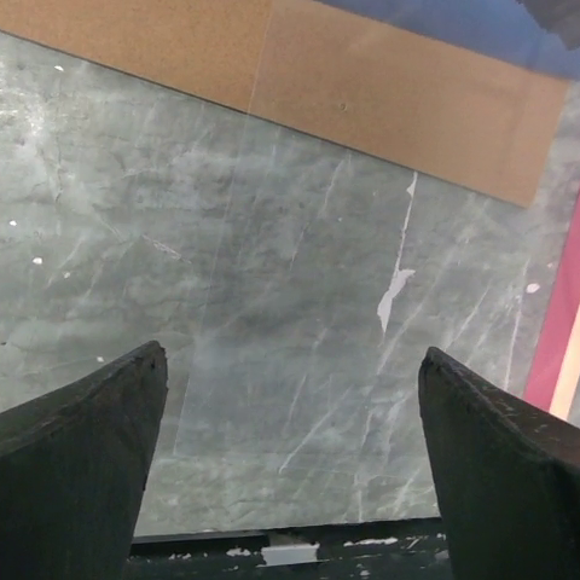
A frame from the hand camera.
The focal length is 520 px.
The brown backing board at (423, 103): nearer than 5.8 centimeters to the end effector's fingertips?
a) No
b) Yes
-> a
